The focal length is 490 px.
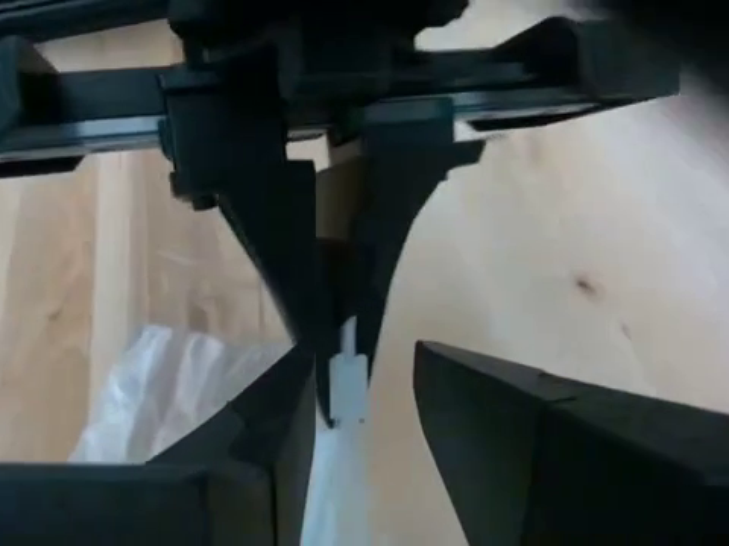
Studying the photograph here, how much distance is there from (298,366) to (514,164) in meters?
0.204

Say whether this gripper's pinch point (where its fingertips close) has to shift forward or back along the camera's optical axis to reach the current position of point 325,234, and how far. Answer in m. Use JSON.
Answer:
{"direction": "forward", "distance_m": 0.041}

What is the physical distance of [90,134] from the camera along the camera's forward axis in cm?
9.8

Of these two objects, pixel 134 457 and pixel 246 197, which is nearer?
pixel 246 197

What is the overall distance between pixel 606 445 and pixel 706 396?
0.179 meters

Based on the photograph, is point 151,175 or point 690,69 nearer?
point 151,175

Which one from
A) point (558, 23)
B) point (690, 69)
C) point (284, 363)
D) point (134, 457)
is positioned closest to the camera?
point (284, 363)

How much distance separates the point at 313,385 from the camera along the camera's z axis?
3.57 inches

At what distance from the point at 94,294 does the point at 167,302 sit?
3.6 cm

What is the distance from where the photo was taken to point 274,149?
11.1 centimetres

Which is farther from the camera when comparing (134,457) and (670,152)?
(670,152)

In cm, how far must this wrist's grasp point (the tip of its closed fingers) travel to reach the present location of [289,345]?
10.2

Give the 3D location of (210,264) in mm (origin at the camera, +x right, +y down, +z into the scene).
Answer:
(-73, -4, 227)

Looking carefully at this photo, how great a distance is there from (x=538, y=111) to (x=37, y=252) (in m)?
0.231

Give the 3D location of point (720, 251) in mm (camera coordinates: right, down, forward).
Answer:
(157, -10, 233)

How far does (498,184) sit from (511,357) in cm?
9.2

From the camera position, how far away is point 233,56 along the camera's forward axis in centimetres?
10.5

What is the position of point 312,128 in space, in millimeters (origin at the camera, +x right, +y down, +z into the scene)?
(-14, -39, 132)

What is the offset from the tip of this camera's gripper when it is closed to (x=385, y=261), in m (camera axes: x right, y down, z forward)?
(0.005, -0.022, 0.022)

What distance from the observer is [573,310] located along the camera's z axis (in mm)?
217

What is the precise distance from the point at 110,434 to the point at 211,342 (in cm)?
5.3

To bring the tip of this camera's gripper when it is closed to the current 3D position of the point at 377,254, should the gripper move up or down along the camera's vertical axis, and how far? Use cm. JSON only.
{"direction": "up", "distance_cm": 2.4}

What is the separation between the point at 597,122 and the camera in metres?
0.276

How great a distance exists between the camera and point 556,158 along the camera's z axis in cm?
26.2

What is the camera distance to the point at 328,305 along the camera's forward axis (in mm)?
129

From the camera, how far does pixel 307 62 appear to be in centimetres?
10.0

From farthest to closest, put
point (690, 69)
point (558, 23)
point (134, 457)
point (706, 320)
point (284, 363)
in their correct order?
point (690, 69) → point (706, 320) → point (134, 457) → point (558, 23) → point (284, 363)
